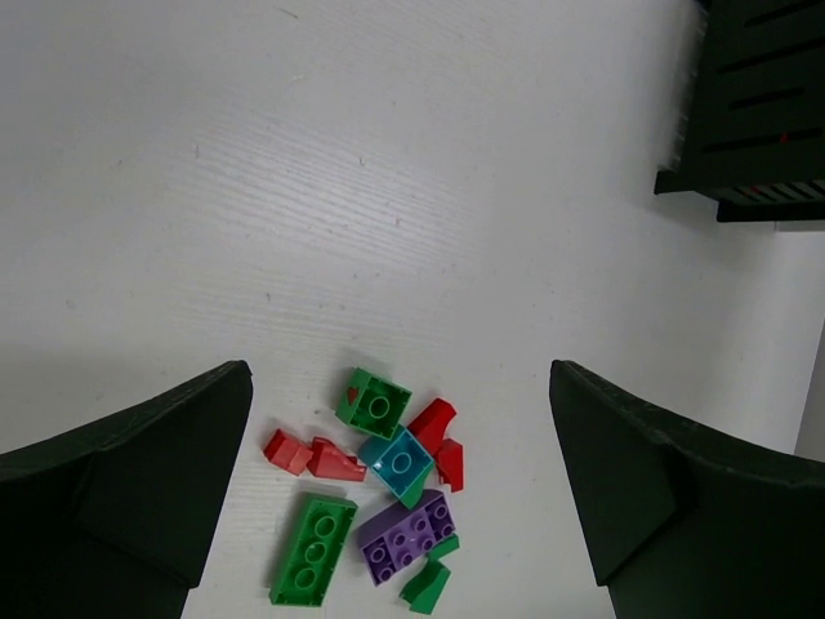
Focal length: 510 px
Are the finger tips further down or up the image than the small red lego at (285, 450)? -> up
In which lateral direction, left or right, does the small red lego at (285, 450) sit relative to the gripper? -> left
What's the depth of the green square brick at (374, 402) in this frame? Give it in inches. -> about 11.8 inches
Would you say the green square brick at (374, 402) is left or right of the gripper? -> left
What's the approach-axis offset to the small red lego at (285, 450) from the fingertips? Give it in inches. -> about 1.4 inches
